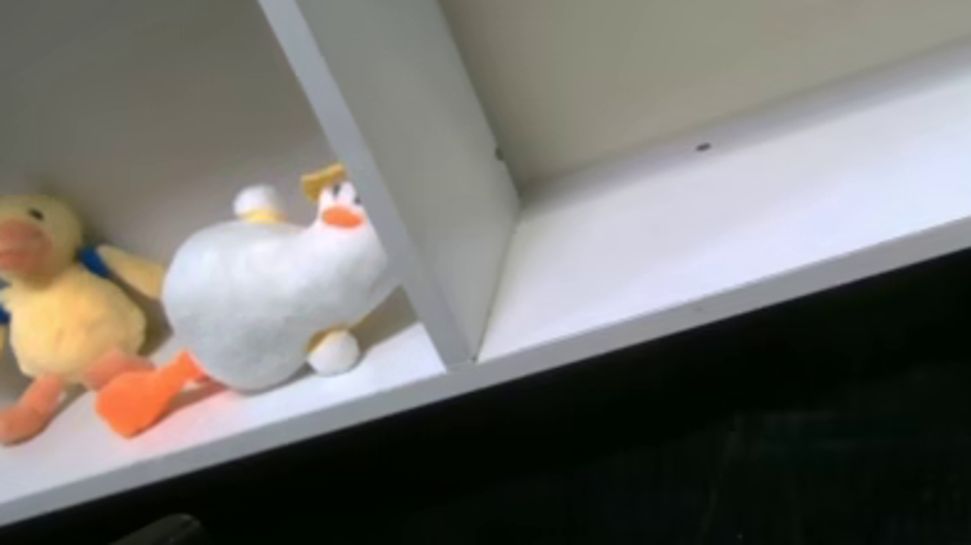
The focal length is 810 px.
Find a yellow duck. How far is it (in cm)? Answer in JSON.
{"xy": [70, 316], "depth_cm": 42.5}
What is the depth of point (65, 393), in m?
0.428
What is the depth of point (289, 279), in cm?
33.8
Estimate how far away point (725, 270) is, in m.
0.314
